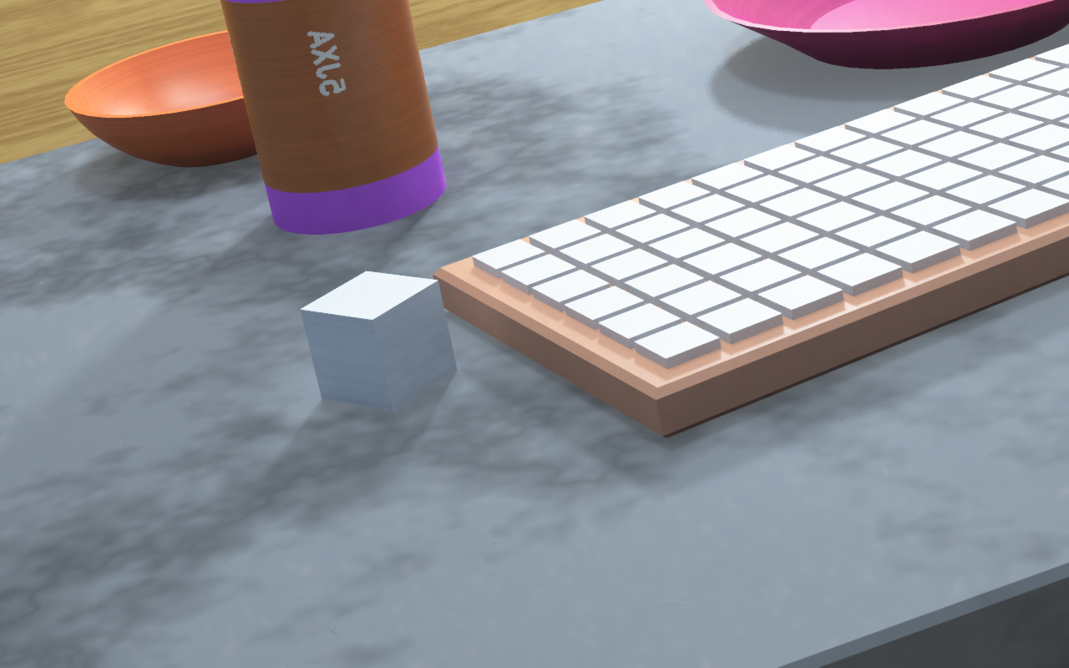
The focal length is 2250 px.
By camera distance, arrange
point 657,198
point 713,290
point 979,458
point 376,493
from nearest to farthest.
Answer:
point 979,458 < point 376,493 < point 713,290 < point 657,198

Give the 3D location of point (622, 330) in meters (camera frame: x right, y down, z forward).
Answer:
(0.023, -0.001, 0.585)

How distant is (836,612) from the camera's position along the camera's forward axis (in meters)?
0.47

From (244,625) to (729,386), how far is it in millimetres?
137

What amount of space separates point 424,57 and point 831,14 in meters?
0.17

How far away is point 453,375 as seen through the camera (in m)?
0.62

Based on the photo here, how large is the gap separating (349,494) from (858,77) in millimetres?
320

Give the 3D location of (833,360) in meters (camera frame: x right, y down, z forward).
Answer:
(0.076, 0.007, 0.576)

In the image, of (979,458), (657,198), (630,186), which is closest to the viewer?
(979,458)

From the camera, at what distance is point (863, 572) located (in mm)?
482

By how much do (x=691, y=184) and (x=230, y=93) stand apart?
0.29 m

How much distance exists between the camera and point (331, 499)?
56.3 cm

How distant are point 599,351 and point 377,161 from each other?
18.6 cm

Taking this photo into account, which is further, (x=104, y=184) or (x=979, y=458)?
(x=104, y=184)

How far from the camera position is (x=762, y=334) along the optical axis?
1.882ft

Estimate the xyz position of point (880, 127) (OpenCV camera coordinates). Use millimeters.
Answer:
(107, -64, 697)

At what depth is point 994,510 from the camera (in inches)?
19.54

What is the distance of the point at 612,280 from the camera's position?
2.042 feet

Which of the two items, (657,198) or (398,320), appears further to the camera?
(657,198)

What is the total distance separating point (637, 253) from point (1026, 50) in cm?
23.3

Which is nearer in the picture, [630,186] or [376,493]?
[376,493]

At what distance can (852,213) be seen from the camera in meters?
0.63

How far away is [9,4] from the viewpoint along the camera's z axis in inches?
47.53
